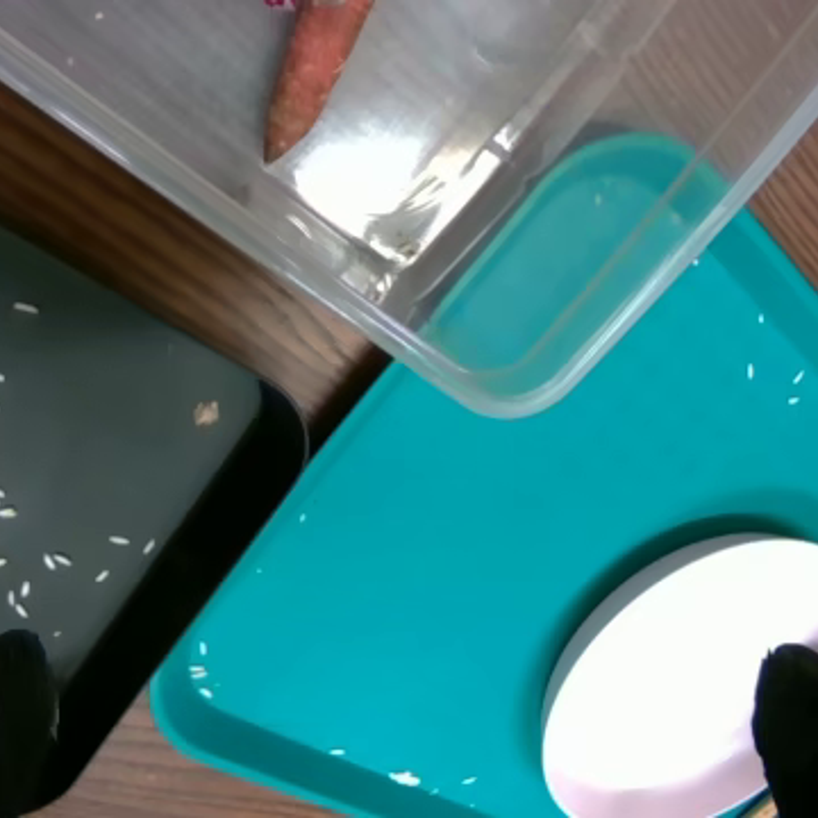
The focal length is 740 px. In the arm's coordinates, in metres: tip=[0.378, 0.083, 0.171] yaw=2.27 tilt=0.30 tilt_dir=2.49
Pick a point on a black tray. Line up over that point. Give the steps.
Black tray: at (114, 466)
Spot straight below the gripper: (255, 318)
Error right in the image ≈ -0.052 m
Error up in the image ≈ -0.048 m
Image right, in the arm's axes = (cos(yaw), sin(yaw)) = (cos(2.27), sin(2.27)) = (-0.644, 0.765)
Image up, in the arm's axes = (-sin(yaw), cos(yaw)) = (-0.765, -0.644)
Move = error right · image right + error up · image up = -0.052 · (-0.644, 0.765) + (-0.048) · (-0.765, -0.644) = (0.070, -0.009) m
Goal = tip + move = (0.378, 0.083) + (0.070, -0.009) = (0.448, 0.074) m
Distance to move = √(0.070² + (-0.009)²) = 0.071 m
Lined up before moving (within 0.02 m)? 0.071 ≥ 0.02, so no
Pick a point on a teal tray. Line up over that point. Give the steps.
Teal tray: at (355, 671)
Spot straight below the gripper: (255, 318)
Error right in the image ≈ 0.032 m
Error up in the image ≈ -0.160 m
Image right, in the arm's axes = (cos(yaw), sin(yaw)) = (cos(2.27), sin(2.27)) = (-0.644, 0.765)
Image up, in the arm's axes = (-sin(yaw), cos(yaw)) = (-0.765, -0.644)
Move = error right · image right + error up · image up = 0.032 · (-0.644, 0.765) + (-0.160) · (-0.765, -0.644) = (0.102, 0.128) m
Goal = tip + move = (0.378, 0.083) + (0.102, 0.128) = (0.480, 0.211) m
Distance to move = √(0.102² + 0.128²) = 0.164 m
Lined up before moving (within 0.02 m)? 0.164 ≥ 0.02, so no
